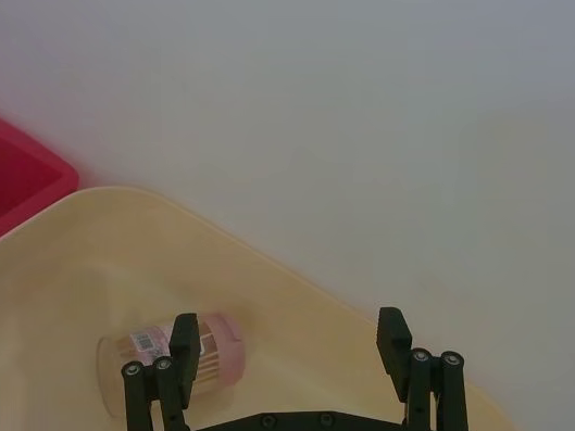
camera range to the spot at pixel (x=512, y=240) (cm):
23.6
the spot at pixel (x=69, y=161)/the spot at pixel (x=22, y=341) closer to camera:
spot at pixel (x=22, y=341)
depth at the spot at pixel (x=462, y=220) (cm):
23.9
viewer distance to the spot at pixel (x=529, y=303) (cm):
25.0
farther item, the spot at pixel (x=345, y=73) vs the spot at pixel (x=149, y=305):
spot at pixel (x=149, y=305)
